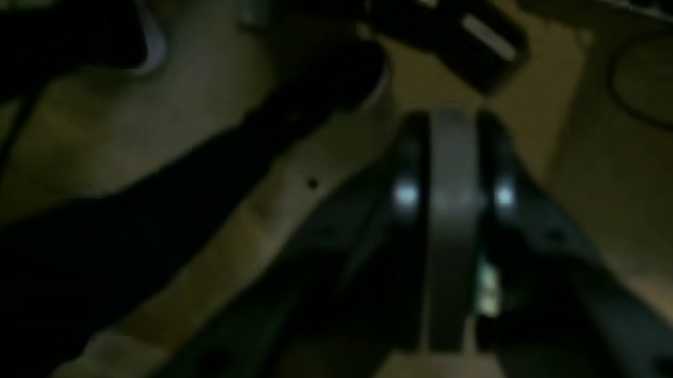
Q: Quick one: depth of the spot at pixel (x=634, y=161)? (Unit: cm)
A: 66.7 centimetres, roughly.
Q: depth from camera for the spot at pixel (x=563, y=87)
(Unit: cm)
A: Roughly 67.4 centimetres from the viewpoint.
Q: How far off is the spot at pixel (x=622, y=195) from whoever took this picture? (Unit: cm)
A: I'd estimate 68.9 centimetres.
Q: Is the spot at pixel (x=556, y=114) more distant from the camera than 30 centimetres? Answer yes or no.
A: Yes.
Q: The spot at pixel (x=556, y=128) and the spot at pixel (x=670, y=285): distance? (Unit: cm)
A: Looks like 26.7 centimetres.
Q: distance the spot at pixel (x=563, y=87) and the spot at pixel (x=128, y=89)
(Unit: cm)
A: Approximately 68.2 centimetres.
